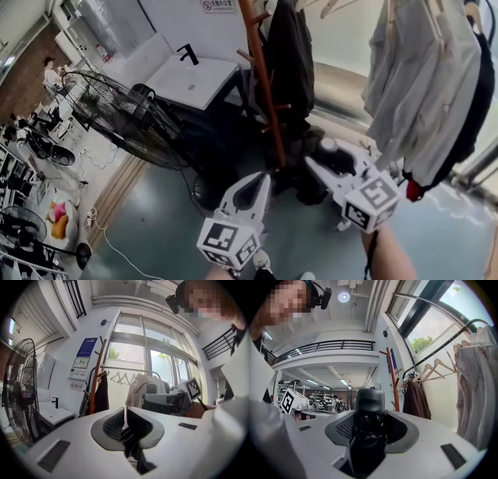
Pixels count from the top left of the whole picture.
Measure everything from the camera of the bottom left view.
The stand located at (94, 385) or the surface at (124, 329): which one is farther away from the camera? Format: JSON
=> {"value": "surface at (124, 329)"}
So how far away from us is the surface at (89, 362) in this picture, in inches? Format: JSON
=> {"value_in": 32.4}
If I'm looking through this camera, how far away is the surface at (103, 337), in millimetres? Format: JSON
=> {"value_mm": 955}
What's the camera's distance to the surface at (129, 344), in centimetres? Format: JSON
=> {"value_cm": 142.3}
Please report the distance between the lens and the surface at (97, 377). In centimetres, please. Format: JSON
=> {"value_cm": 44.8}
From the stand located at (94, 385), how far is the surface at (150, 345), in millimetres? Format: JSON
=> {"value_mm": 1665}
